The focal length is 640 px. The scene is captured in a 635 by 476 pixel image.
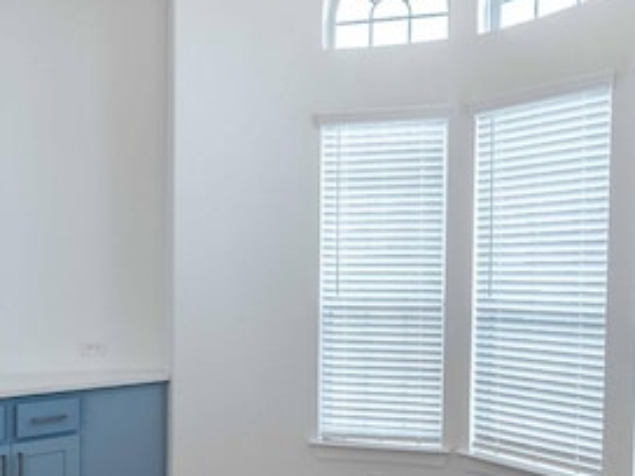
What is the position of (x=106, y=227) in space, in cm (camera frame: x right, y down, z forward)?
(-113, -4, 352)

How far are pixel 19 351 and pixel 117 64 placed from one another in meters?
1.61

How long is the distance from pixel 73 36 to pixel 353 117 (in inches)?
61.0

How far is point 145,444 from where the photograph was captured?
3189mm

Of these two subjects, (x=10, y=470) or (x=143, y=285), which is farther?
(x=143, y=285)

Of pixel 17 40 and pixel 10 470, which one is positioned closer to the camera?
pixel 10 470

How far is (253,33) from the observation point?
346cm

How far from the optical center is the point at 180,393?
3.24m

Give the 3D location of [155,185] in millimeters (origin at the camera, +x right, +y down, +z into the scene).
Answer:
(-877, -273, 3570)

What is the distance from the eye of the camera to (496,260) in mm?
3058

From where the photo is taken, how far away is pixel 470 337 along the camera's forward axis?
10.3 ft

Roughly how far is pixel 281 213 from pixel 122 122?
101 centimetres

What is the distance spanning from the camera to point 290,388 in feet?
11.1

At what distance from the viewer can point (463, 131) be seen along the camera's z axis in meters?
3.21

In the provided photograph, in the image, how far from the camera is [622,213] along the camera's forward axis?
2.56m

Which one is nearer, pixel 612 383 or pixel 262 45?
pixel 612 383

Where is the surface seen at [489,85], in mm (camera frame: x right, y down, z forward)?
(849, -739, 3135)

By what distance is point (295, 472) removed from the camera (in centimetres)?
337

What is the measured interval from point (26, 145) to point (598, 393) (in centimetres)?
305

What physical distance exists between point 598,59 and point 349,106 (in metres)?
1.25

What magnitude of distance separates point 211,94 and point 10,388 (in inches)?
67.5
